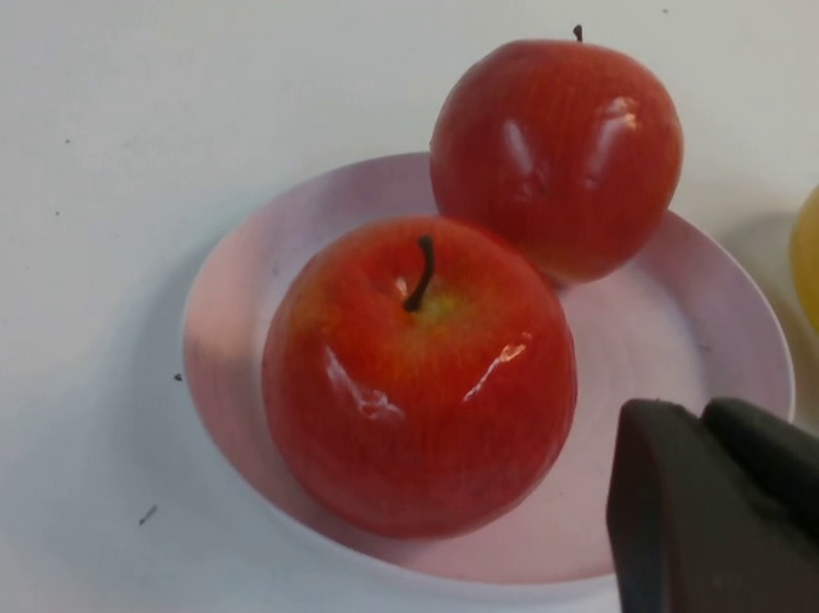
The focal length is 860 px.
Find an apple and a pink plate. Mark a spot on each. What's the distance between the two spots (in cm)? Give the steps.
Apple: at (417, 367), depth: about 18.8 cm
Pink plate: at (678, 327), depth: about 29.0 cm
Offset across the image: about 9.4 cm
Depth offset = 29.0 - 18.8 = 10.2 cm
Total distance = sqrt(offset across the image^2 + depth offset^2) = sqrt(9.4^2 + 10.2^2) = 13.9 cm
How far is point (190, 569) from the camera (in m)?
0.229
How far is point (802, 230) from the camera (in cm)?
30.1
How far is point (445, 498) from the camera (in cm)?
19.6
